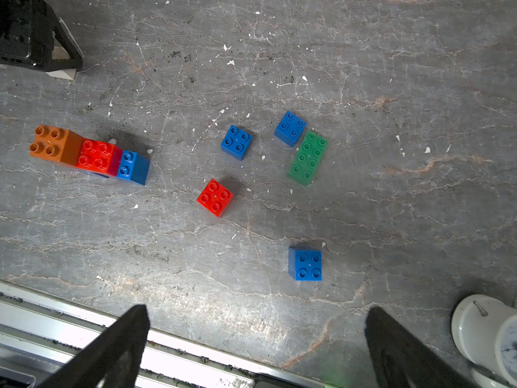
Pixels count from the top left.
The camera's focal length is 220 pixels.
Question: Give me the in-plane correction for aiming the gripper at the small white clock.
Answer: right 10.8 inches, down 6.6 inches

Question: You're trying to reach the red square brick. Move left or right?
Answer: left

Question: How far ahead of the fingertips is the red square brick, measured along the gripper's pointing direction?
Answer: 6.6 inches

